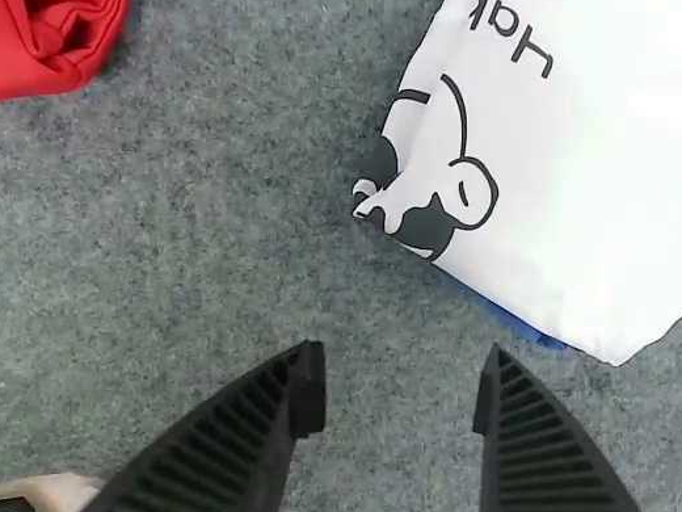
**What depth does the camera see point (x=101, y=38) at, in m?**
0.224 metres

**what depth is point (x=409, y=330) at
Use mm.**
277 millimetres

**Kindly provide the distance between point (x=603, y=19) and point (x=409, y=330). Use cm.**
15.3 centimetres

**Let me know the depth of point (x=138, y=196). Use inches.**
9.8 inches

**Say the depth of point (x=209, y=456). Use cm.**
9.5 centimetres

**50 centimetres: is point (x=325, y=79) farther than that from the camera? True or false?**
False

